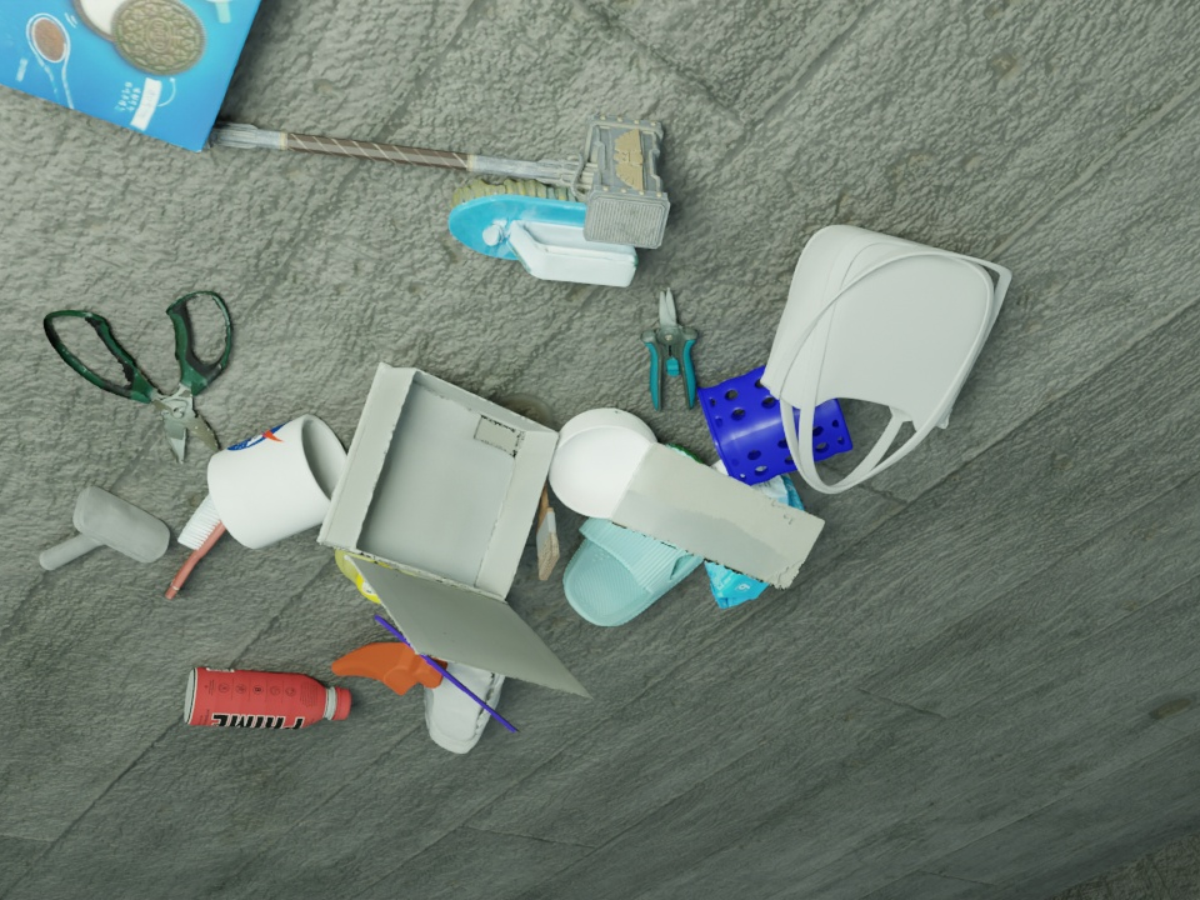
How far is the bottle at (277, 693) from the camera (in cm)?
129.3
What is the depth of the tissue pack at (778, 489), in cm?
114.9
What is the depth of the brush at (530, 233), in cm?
84.6
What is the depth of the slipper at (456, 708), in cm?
130.3
